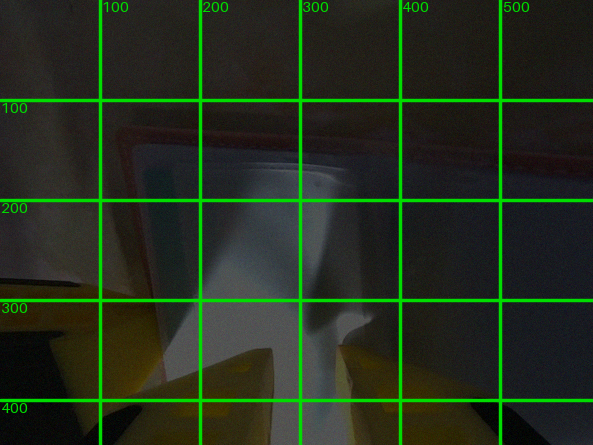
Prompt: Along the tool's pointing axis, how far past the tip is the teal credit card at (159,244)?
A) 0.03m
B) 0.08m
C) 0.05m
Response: A)

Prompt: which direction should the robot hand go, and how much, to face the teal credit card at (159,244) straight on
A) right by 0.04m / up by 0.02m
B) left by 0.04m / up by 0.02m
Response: B)

